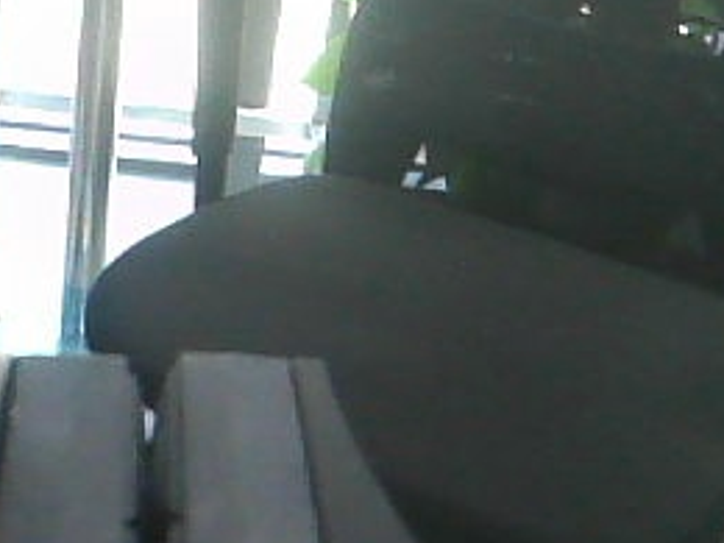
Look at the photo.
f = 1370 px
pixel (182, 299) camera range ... 1110 millimeters
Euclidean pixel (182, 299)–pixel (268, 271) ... 91 millimeters
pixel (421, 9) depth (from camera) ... 1433 millimeters
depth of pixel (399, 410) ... 1039 millimeters
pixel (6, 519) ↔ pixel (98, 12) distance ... 1394 millimeters
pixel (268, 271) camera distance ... 1169 millimeters
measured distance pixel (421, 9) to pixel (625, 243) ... 307 millimeters
